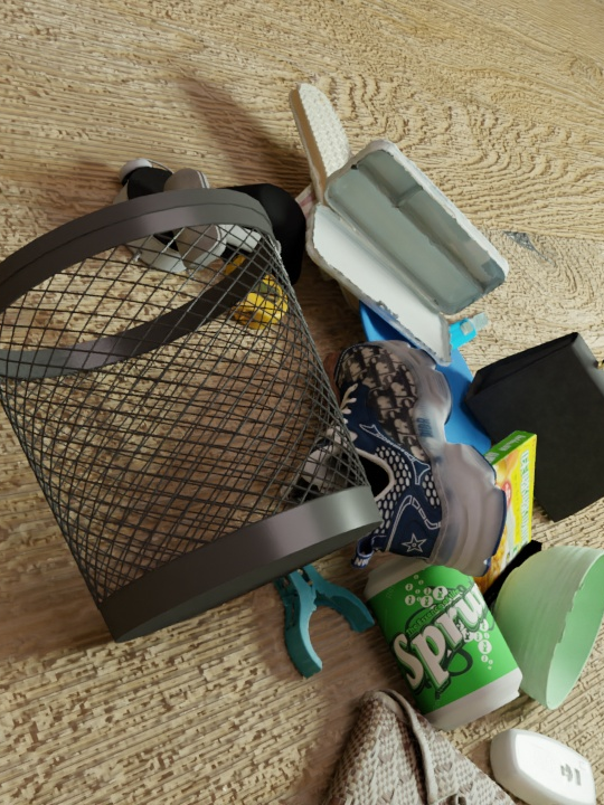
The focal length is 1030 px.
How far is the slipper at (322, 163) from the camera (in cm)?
109.9
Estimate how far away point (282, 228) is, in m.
0.984
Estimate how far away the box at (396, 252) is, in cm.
101.9
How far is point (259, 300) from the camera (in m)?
0.942
